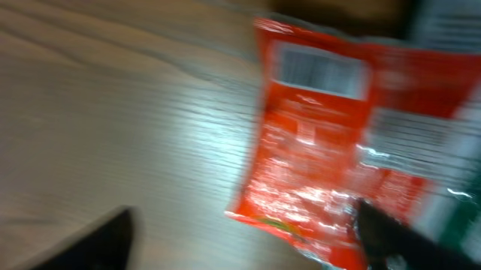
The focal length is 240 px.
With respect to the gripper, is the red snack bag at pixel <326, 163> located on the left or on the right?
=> right
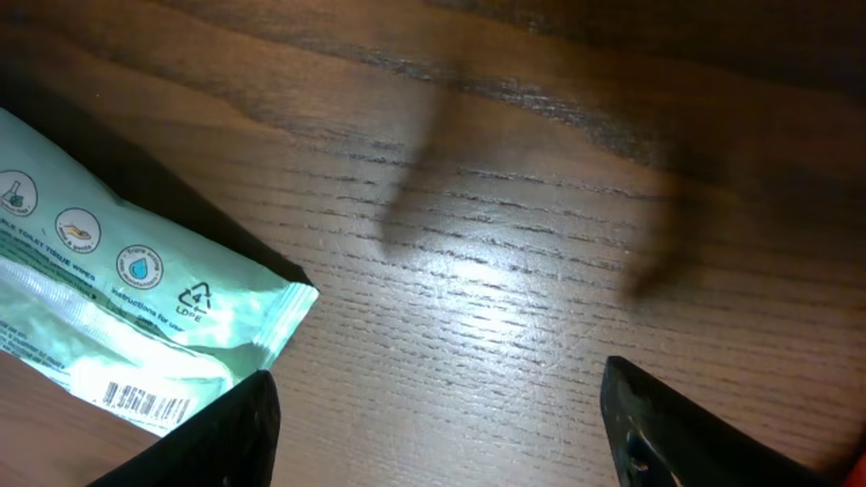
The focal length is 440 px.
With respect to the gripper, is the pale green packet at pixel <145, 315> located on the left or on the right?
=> left
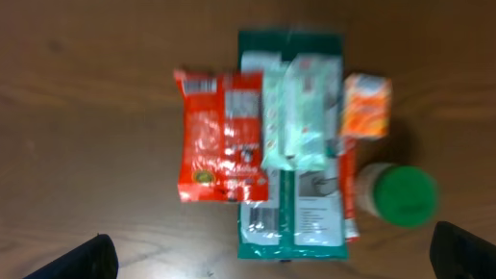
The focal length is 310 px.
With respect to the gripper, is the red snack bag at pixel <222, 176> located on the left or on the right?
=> left
